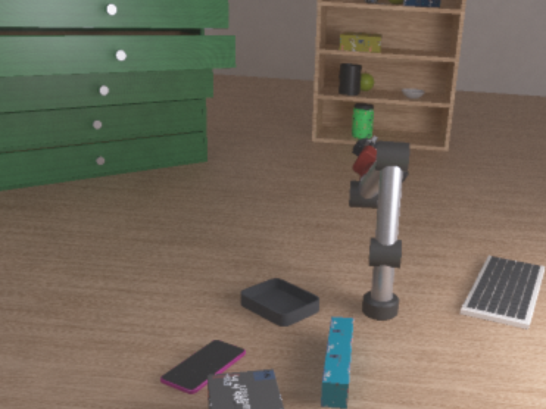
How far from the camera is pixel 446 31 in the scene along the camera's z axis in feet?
8.409

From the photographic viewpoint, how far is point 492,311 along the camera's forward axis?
1.169 metres

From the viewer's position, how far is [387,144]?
3.698 ft

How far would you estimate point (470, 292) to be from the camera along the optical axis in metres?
1.254

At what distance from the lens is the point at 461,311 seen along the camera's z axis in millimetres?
1187

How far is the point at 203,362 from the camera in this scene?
1020 mm

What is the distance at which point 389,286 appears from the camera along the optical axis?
1.159 m

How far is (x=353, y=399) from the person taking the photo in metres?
0.937

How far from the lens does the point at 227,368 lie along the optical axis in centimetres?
101.4
